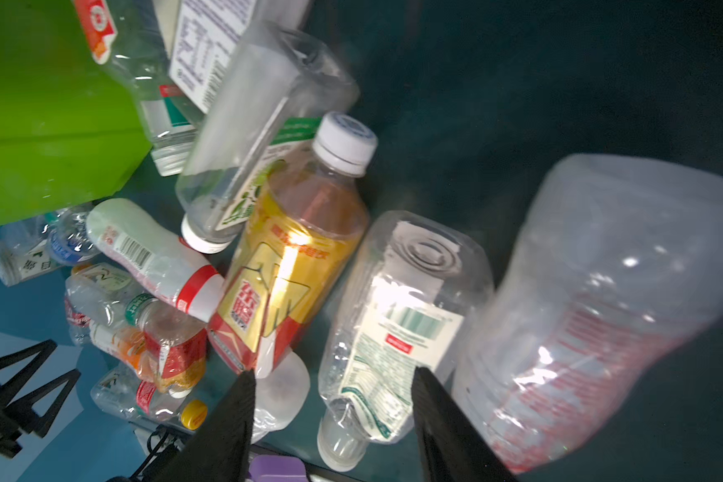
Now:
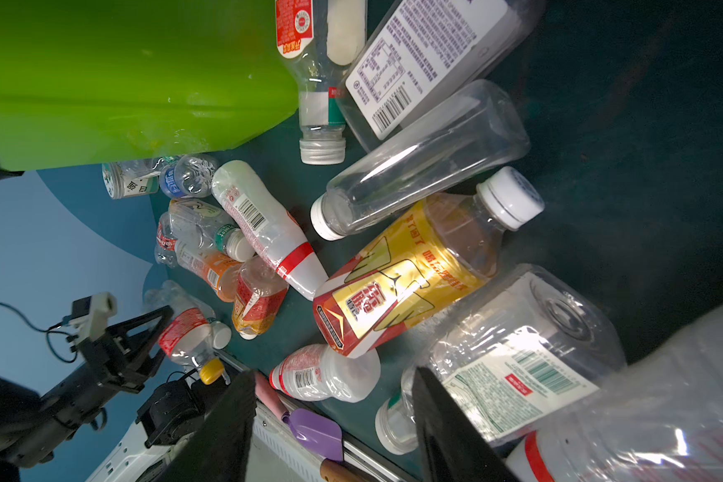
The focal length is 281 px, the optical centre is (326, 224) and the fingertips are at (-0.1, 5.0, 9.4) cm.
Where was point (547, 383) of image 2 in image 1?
[419, 331]
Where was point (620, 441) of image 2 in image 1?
[504, 370]
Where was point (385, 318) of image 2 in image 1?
[267, 318]
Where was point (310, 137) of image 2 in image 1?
[160, 145]
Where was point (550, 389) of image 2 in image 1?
[425, 336]
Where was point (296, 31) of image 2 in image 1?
[96, 30]
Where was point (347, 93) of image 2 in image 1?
[176, 86]
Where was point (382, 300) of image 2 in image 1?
[257, 299]
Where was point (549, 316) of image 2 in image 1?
[410, 256]
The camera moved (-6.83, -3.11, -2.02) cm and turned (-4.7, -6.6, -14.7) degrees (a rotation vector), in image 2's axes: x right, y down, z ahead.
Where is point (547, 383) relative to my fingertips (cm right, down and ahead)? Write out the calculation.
Same point in image 1: (419, 331)
Lens distortion: small
Corrected for the turn = (419, 331) rotated by (4.7, 6.6, 14.7) degrees = (424, 333)
Disparity in x = 424 - 547 = -123 px
Pixels from centre = 424 - 326 = 98 px
Depth = (focal length * move right - pixels from centre * move ahead) / disparity = (281 * (-6.83) - 98 * (-2.02)) / (-123) = (-1919.23 - (-197.96)) / (-123) = -1721.27 / (-123) = 14.0 cm
Right of the camera: about 11.0 cm
Down from the camera: about 7.4 cm
Offset = (right, down, depth) - fingertips = (11.0, 7.4, 14.0) - (-0.1, 5.0, 9.4) = (11.1, 2.4, 4.6) cm
Is that point where the fingertips would close? no
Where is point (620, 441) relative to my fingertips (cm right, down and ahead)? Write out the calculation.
Same point in image 1: (504, 370)
Lens distortion: small
Corrected for the turn = (504, 370) rotated by (4.7, 6.6, 14.7) degrees = (500, 396)
Disparity in x = 500 - 620 = -120 px
Pixels from centre = 500 - 326 = 174 px
Depth = (focal length * move right - pixels from centre * move ahead) / disparity = (281 * (-6.83) - 174 * (-2.02)) / (-120) = (-1919.23 - (-351.48)) / (-120) = -1567.75 / (-120) = 13.1 cm
Right of the camera: about 13.6 cm
Down from the camera: about 9.5 cm
Offset = (right, down, depth) - fingertips = (13.6, 9.5, 13.1) - (-0.1, 5.0, 9.4) = (13.7, 4.5, 3.7) cm
Is that point where the fingertips would close? no
